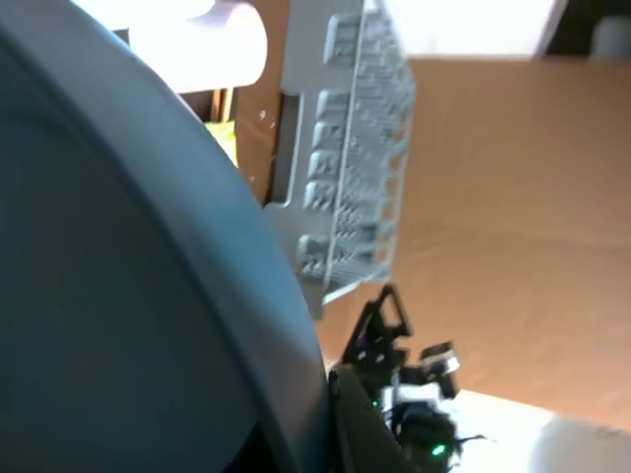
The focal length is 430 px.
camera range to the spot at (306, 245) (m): 0.560
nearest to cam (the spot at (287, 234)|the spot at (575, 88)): spot at (287, 234)
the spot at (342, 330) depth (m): 1.033
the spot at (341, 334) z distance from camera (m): 1.038
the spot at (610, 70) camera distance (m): 0.953
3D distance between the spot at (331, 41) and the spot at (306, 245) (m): 0.264
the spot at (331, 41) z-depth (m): 0.547
